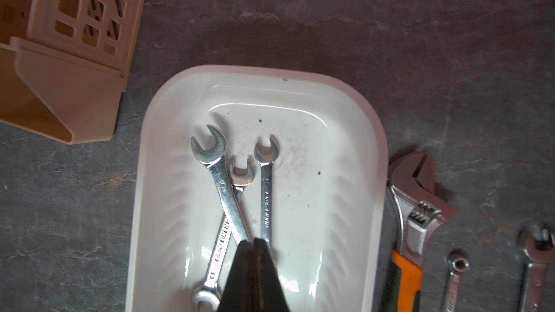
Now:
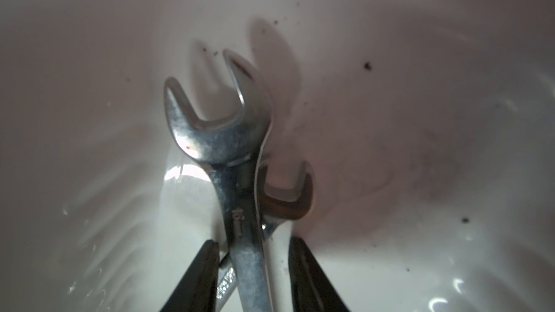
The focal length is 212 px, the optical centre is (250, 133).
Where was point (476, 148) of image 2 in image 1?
[306, 140]
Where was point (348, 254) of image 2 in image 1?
[278, 203]
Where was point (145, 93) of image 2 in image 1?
[184, 144]
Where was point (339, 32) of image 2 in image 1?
[246, 112]
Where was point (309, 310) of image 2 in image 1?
on the gripper
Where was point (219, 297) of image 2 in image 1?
[221, 237]
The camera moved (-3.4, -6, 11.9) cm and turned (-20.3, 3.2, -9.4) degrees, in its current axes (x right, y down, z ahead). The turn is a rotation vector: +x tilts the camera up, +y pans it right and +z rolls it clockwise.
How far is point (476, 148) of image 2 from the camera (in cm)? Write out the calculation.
Same point in image 1: (306, 140)
Lens distortion: small
With the camera's turn undone = (306, 140) rotated by (20.3, -3.2, 9.4) degrees = (300, 72)
Disparity in x = 300 - 476 = -176 px
Pixels from centre = 300 - 250 = 50 px
Depth = (focal length * move right - pixels from centre * move ahead) / disparity = (212 * (-3.4) - 50 * 11.9) / (-176) = (-720.8 - 595) / (-176) = -1315.8 / (-176) = 7.5 cm
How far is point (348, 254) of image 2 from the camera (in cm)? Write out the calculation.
Same point in image 1: (278, 203)
Lens distortion: small, but non-square pixels can throw off triangulation
Depth: about 9.6 cm
